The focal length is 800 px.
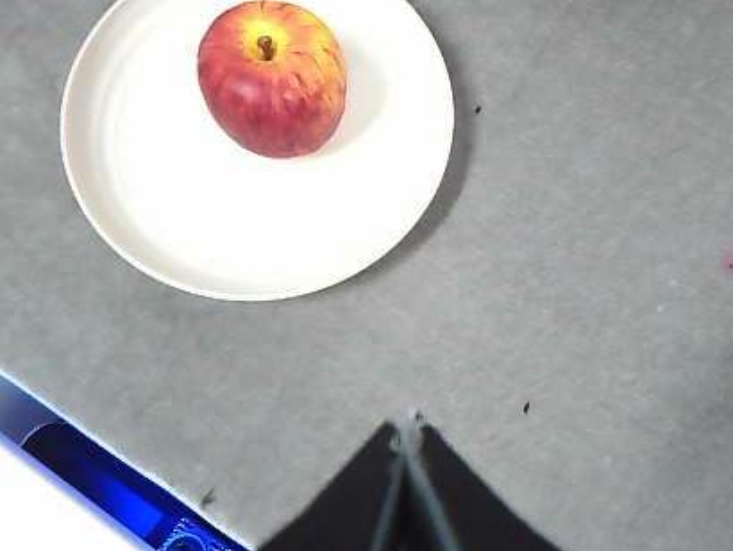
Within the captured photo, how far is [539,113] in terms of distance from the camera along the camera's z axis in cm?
44.3

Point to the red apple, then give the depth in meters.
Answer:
(274, 79), 0.373 meters

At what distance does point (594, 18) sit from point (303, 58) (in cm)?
18.3

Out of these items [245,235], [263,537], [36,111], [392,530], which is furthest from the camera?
[36,111]

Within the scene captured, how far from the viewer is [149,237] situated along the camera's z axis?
422mm

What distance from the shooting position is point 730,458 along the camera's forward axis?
1.284 feet

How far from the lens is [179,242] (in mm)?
423

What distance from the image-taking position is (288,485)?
398 millimetres

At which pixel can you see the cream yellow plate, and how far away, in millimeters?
[186,215], 428 millimeters

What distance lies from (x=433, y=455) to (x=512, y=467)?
1.000 feet

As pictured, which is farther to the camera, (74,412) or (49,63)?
(49,63)

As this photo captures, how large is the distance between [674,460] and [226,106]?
0.28 meters

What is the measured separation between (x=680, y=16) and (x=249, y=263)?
11.02 inches

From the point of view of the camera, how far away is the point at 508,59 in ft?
1.48

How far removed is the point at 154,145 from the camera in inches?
17.23

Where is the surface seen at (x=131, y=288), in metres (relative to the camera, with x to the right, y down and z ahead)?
(-0.121, 0.007, 0.426)

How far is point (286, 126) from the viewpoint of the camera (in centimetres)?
38.6

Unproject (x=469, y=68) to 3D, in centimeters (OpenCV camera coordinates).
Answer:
(5.8, -11.6, 45.2)

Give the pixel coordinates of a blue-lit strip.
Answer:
(97,474)

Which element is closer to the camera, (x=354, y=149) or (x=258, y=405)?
(x=258, y=405)
